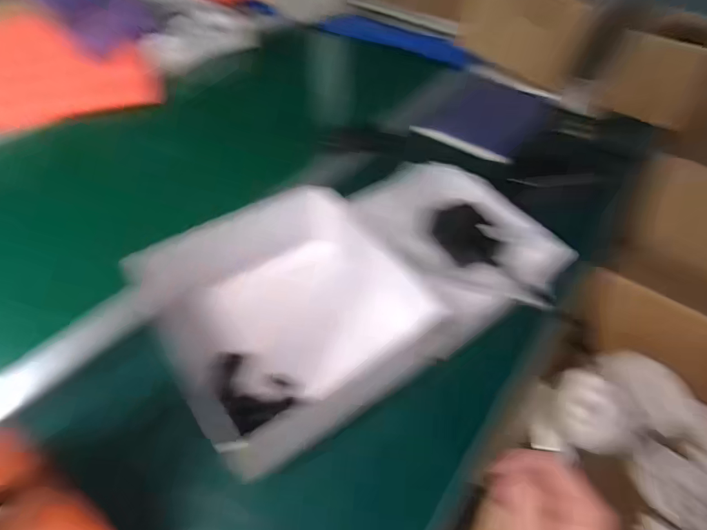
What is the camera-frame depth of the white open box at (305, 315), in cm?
41.3
